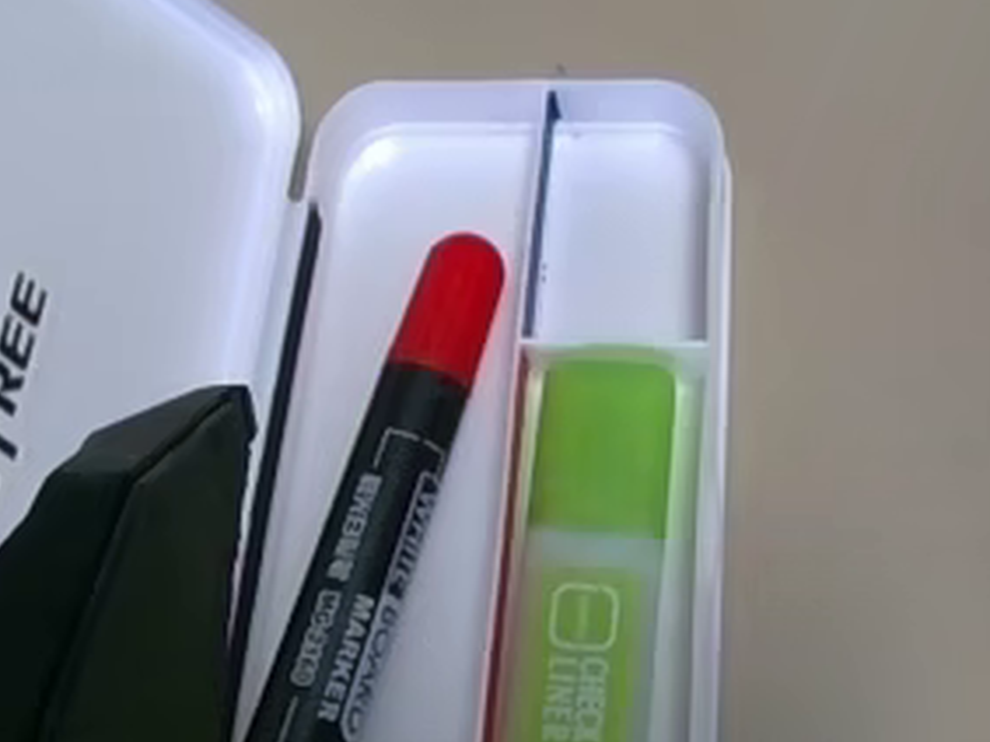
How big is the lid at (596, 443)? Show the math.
True span: about 2.5 cm
Endpoints: (537, 439), (670, 450)
Apparent span = sqrt((670 - 537)^2 + (450 - 439)^2) = 133 px
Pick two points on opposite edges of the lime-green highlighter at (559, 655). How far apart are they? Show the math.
True span: about 2.5 cm
Endpoints: (505, 649), (648, 665)
Apparent span = sqrt((648 - 505)^2 + (665 - 649)^2) = 144 px
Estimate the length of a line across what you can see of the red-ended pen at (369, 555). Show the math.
True span: about 1.7 cm
Endpoints: (320, 538), (412, 571)
Apparent span = sqrt((412 - 320)^2 + (571 - 538)^2) = 98 px
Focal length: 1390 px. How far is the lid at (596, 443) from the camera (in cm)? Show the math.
Depth = focal length * true span / apparent span = 1390 * 2.5 / 133 = 26.1 cm
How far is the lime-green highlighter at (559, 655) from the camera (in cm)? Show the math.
Depth = focal length * true span / apparent span = 1390 * 2.5 / 144 = 24.1 cm
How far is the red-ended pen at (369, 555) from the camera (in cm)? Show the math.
Depth = focal length * true span / apparent span = 1390 * 1.7 / 98 = 24.1 cm
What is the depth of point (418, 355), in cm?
26.3
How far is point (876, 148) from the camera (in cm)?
29.3
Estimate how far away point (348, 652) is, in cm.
23.9
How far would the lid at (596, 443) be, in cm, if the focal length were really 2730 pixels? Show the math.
Depth = focal length * true span / apparent span = 2730 * 2.5 / 133 = 51.3 cm
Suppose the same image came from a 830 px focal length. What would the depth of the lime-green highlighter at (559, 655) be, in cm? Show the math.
Depth = focal length * true span / apparent span = 830 * 2.5 / 144 = 14.4 cm
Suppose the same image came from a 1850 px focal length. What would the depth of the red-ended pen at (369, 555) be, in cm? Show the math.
Depth = focal length * true span / apparent span = 1850 * 1.7 / 98 = 32.1 cm
